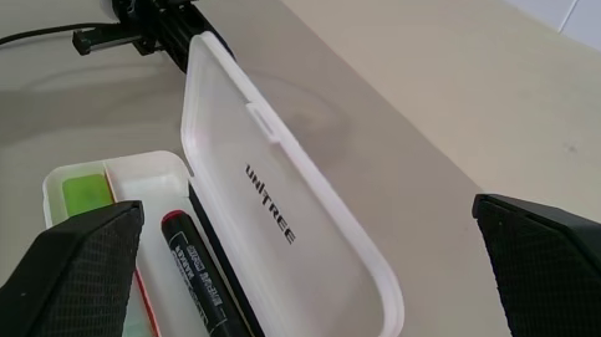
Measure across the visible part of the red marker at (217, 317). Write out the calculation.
True size ≈ 1.6 cm
Opposite edges: (205, 323), (235, 309)
Size in the image = √((235 - 205)² + (323 - 309)²) = 33 px
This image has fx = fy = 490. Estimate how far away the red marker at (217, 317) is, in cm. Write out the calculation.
Distance = focal length × true size / size in the image = 490 × 1.6 / 33 = 23.8 cm
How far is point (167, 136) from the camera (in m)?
0.371
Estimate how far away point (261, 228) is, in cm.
24.9
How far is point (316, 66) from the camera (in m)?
0.500
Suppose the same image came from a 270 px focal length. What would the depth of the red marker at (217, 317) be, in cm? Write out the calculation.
Distance = focal length × true size / size in the image = 270 × 1.6 / 33 = 13.1 cm
